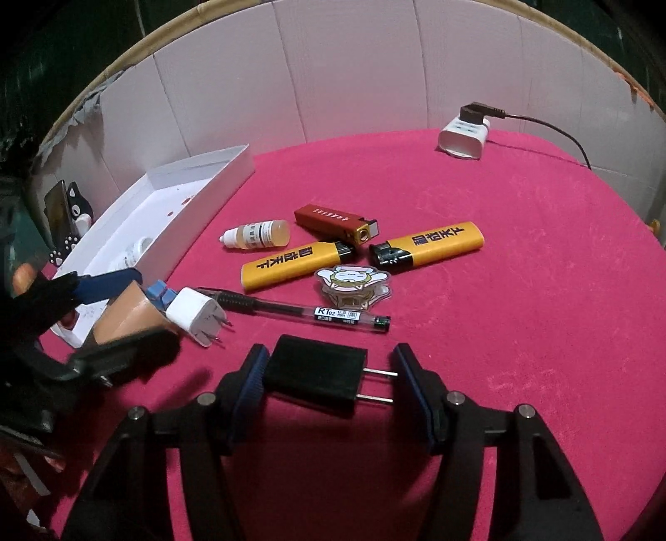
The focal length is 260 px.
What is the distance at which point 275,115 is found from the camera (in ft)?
1.03

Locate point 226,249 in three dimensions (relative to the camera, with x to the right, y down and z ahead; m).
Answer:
(-0.091, -0.027, 0.211)

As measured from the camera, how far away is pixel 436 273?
0.15m

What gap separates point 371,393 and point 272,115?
1.222 feet

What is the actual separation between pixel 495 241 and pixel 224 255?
216 mm

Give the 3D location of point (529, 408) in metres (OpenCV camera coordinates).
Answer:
(0.070, 0.045, 0.061)

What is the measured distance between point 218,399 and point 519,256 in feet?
0.65

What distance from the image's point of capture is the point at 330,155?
0.30m

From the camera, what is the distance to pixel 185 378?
136 millimetres

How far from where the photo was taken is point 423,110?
0.31 m

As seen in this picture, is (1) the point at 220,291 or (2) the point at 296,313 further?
(1) the point at 220,291

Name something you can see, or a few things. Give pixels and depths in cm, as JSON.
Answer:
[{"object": "cartoon charm", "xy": [354, 283], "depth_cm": 14.1}, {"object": "black plug adapter", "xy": [316, 375], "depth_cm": 10.3}, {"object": "corded white charger", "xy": [464, 135], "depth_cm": 23.2}, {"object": "dropper bottle", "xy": [255, 235], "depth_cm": 18.7}, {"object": "red lighter", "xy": [333, 223], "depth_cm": 16.9}, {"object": "pen", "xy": [303, 313], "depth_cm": 14.6}]

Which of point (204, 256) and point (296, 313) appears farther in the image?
point (204, 256)

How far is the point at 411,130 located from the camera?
33.0cm

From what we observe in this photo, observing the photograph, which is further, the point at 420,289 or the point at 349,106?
the point at 349,106

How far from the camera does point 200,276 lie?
19.5cm

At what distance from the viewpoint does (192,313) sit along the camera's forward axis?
5.31 inches

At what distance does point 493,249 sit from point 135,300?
24.2cm
